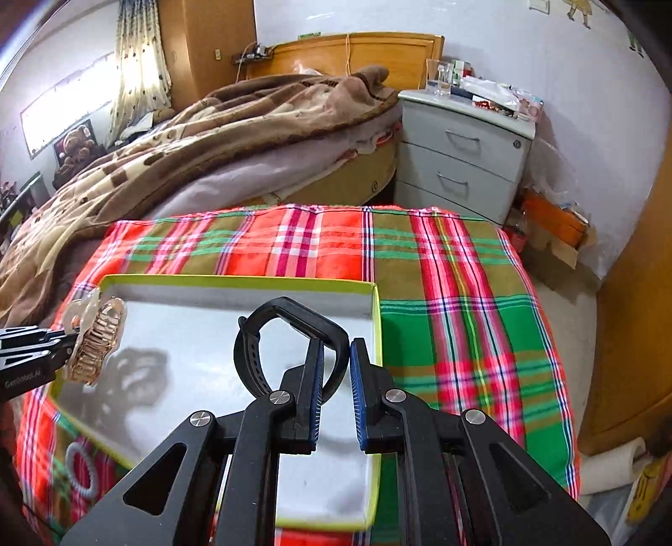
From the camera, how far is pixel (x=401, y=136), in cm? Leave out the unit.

68.9

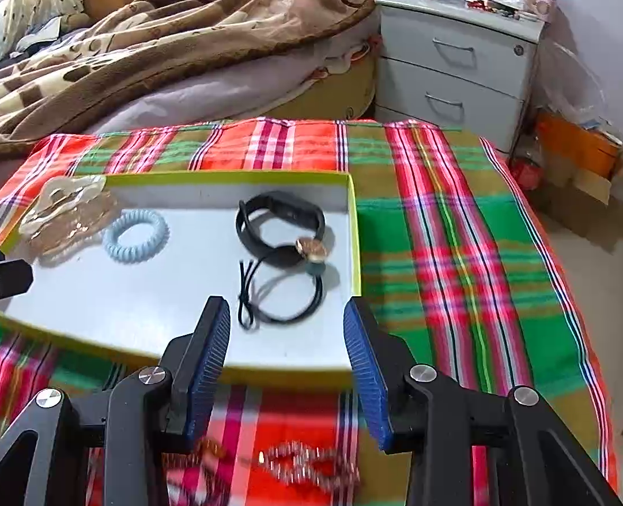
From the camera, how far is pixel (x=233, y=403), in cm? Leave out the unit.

17.7

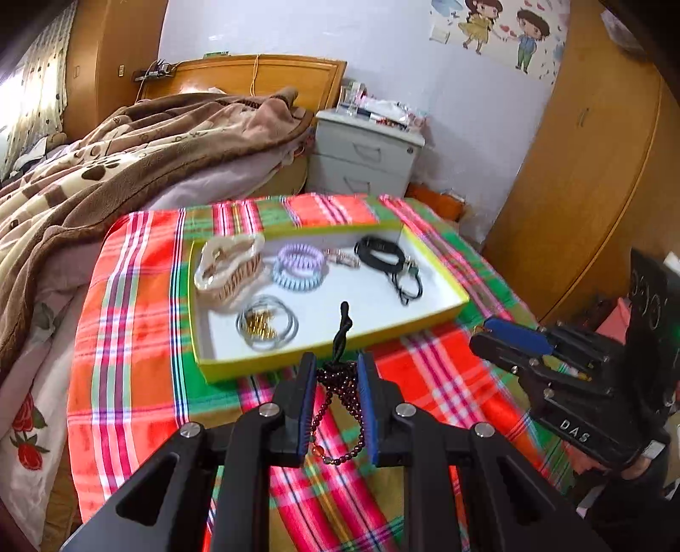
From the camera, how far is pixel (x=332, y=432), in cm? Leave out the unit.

18.0

